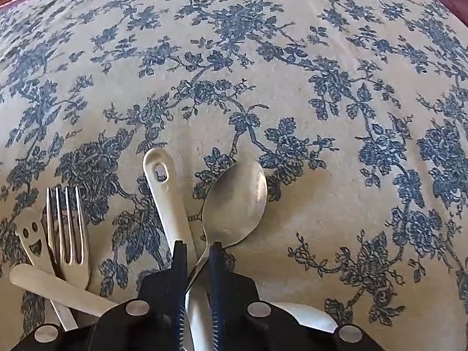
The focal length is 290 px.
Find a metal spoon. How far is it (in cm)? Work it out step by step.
Position in the image: (237, 199)
Opposite edges: (202, 222), (249, 233)
Size in the image = √((249 - 202)² + (233 - 222)²) = 48 px
True size ≈ 2.3 cm
Depth = focal length · true size / size in the image = 290 · 2.3 / 48 = 13.9 cm
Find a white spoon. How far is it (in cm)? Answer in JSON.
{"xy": [173, 211], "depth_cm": 14.2}
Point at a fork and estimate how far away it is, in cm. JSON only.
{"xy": [66, 235], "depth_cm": 14.8}
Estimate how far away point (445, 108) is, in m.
0.16
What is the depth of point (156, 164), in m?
0.16
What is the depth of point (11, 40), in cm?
33.0
